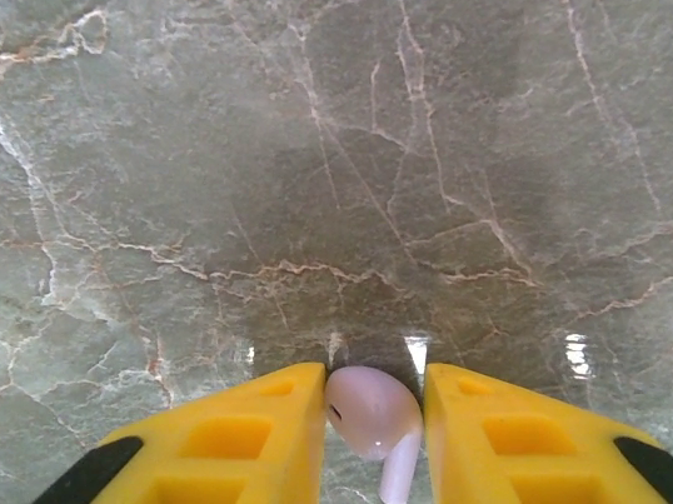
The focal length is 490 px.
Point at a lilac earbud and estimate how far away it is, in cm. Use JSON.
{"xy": [373, 410], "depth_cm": 8.5}
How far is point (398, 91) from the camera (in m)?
0.075
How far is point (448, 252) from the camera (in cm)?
8.3
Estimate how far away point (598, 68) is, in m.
0.072
